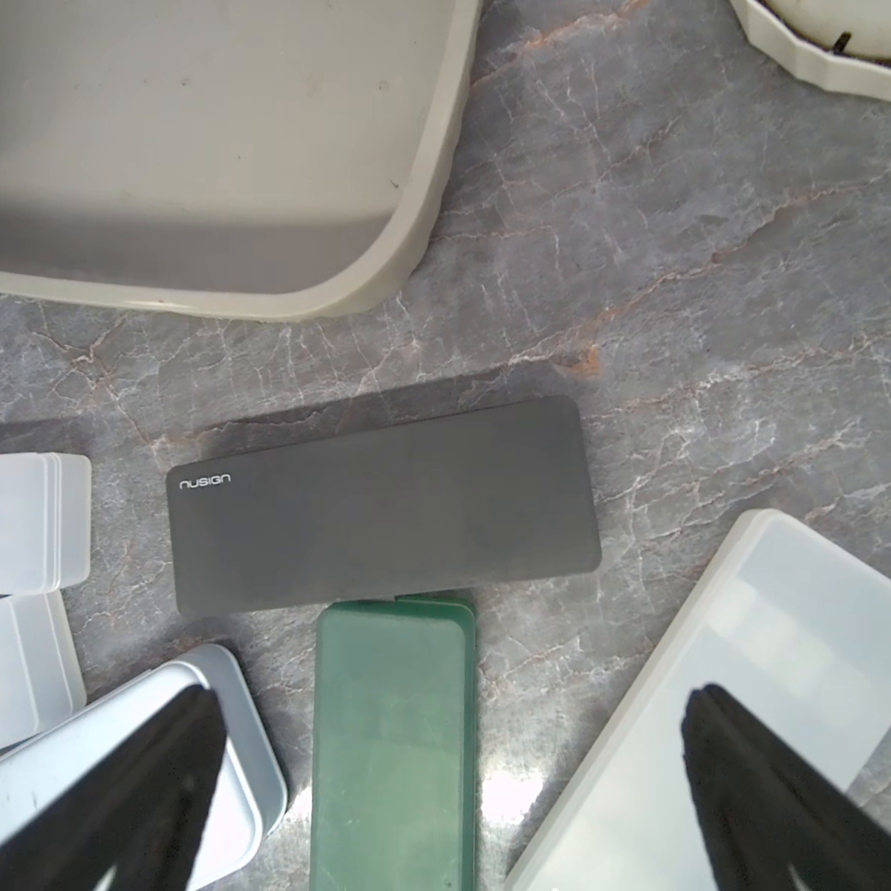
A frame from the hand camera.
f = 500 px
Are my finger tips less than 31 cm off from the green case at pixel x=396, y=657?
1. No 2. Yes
2

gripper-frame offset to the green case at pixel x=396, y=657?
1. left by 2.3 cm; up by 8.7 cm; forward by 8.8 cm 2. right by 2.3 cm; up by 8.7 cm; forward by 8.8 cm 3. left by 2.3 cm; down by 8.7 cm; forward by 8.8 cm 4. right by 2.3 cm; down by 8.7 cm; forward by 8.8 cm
3

